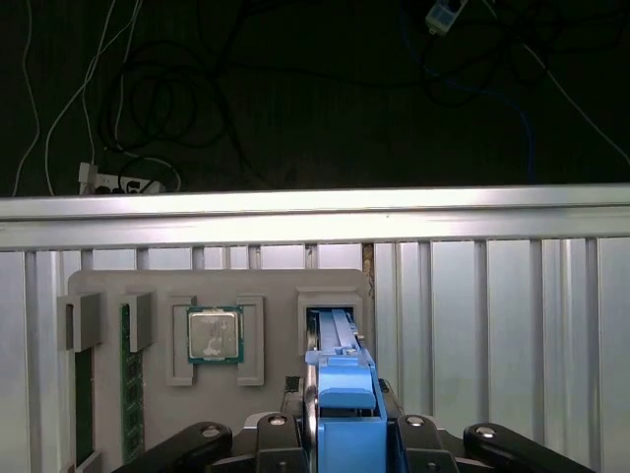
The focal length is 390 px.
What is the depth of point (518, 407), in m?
0.276
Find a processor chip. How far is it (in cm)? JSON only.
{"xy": [215, 340], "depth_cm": 25.5}
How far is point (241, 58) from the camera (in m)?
1.106
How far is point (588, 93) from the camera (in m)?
1.119
